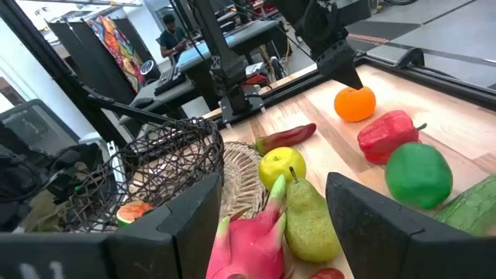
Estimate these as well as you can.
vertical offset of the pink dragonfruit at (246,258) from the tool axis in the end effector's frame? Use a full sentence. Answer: The gripper's vertical error to the pink dragonfruit at (246,258), expressed in its own frame, is 14.5 cm down.
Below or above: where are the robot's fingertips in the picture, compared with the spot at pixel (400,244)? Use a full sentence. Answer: The robot's fingertips appear above the spot at pixel (400,244) in the picture.
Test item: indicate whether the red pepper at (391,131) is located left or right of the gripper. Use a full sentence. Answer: In this image, the red pepper at (391,131) sits on the gripper's right.
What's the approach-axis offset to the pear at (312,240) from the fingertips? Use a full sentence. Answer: The forward distance from the fingertips along the gripper's pointing direction to the pear at (312,240) is 12.3 cm.
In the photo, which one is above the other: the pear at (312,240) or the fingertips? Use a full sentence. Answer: The fingertips appear above the pear at (312,240) in the photo.
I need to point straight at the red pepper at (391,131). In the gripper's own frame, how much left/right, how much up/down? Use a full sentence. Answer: In the gripper's frame, pointing the fingers straight at the red pepper at (391,131) calls for a shift of 18.4 cm right and 5.3 cm down.
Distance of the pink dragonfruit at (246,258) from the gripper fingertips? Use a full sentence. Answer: The distance from the fingertips to the pink dragonfruit at (246,258) is 18.0 cm.
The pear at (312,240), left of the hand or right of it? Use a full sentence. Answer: Measured against the claw, the pear at (312,240) lies right.
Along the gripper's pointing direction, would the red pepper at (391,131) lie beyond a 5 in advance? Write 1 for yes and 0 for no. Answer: 1
